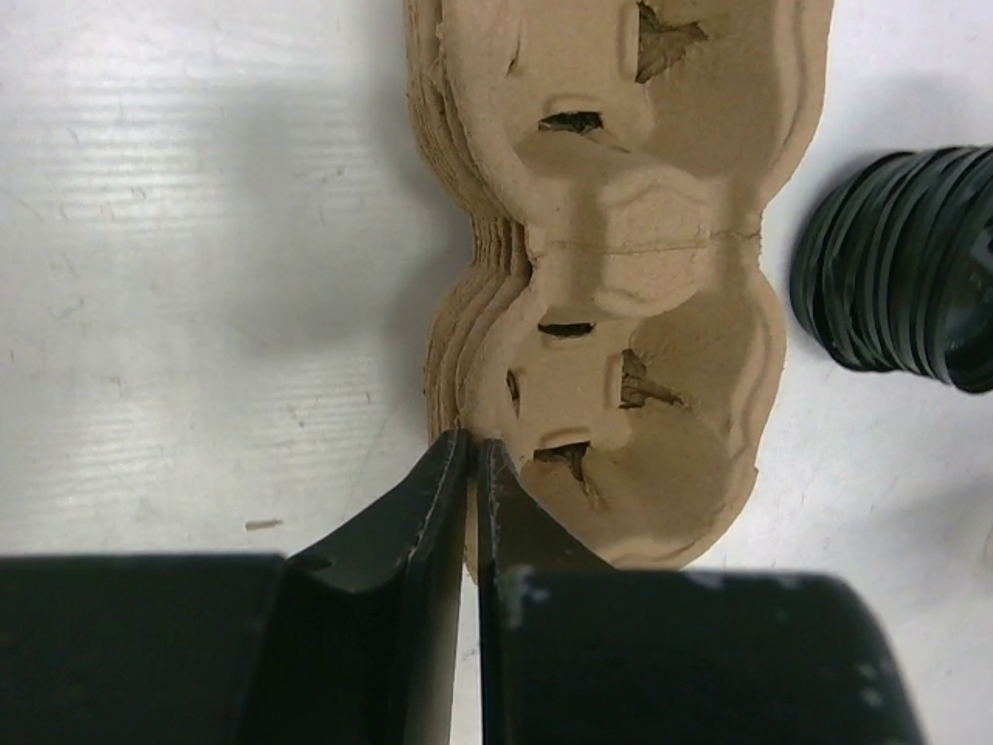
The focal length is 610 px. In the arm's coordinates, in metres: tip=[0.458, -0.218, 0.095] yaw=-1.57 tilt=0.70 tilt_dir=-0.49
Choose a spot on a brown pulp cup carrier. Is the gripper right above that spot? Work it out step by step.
Brown pulp cup carrier: pixel (636, 373)
Where the gripper would land: (401, 371)
Error right in the picture ~ 0.070 m
Error up in the picture ~ 0.004 m
Picture right, in the arm's axes = (cos(yaw), sin(yaw)) = (cos(-1.57), sin(-1.57)) = (0.001, -1.000)
Picture up, in the arm's axes = (-sin(yaw), cos(yaw)) = (1.000, 0.001)
Move = error right * picture right + error up * picture up = 0.070 * (0.001, -1.000) + 0.004 * (1.000, 0.001) = (0.004, -0.070) m
Goal = tip + move = (0.458, -0.218) + (0.004, -0.070) = (0.462, -0.288) m
Length of the move = sqrt(0.004**2 + (-0.070)**2) = 0.070 m
Lined up (within 0.02 m)? 0.070 >= 0.02, so no
